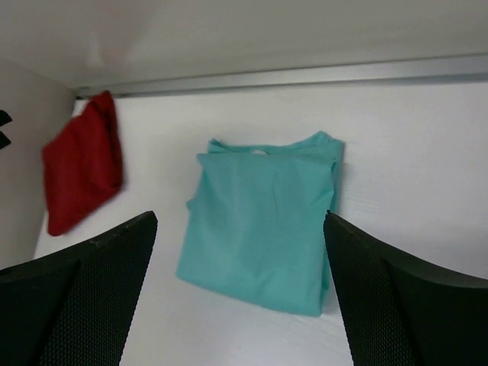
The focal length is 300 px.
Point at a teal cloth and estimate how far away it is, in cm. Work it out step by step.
Pixel: (253, 249)
Edges: (248, 301), (276, 146)
Span in pixels = √((276 − 248)² + (301 − 146)²) = 158 px
Real span ≈ 19.7 cm
Distance = focal length × real span ÷ span in pixels = 300 × 19.7 ÷ 158 = 37.4 cm
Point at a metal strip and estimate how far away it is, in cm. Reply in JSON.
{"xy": [463, 68], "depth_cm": 31.5}
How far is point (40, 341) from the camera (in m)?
0.070
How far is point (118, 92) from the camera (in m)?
0.635
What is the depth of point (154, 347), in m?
0.443
